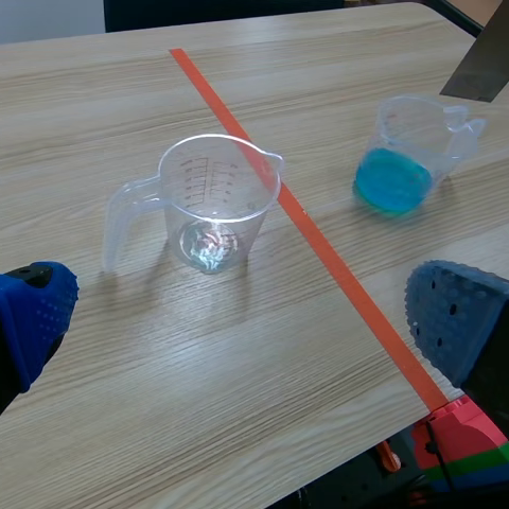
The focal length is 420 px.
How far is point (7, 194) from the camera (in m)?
0.395
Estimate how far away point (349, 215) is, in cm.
43.0
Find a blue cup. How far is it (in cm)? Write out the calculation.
Position in the image: (407, 159)
Endpoints: (398, 212), (437, 102)
Size in pixels = sqrt((437 - 398)^2 + (212 - 102)^2) = 117 px
Actual size: about 11.3 cm
Depth = focal length * actual size / size in pixels = 420 * 11.3 / 117 = 40.6 cm
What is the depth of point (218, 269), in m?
0.368
